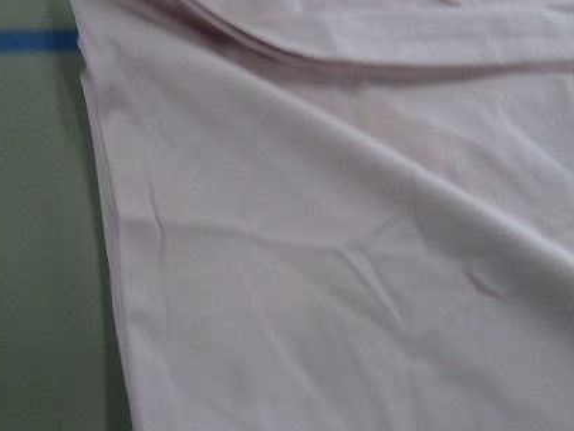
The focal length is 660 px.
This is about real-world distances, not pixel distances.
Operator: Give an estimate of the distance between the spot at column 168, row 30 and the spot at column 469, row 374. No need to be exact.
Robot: ~17 centimeters
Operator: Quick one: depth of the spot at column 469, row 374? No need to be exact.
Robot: ~25 centimeters
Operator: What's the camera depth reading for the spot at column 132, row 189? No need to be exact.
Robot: ~24 centimeters
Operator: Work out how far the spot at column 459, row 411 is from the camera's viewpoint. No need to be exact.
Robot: ~25 centimeters
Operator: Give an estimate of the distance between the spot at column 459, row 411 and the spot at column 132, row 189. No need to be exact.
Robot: ~14 centimeters
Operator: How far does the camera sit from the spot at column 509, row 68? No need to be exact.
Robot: ~28 centimeters
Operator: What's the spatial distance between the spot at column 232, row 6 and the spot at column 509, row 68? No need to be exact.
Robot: ~12 centimeters
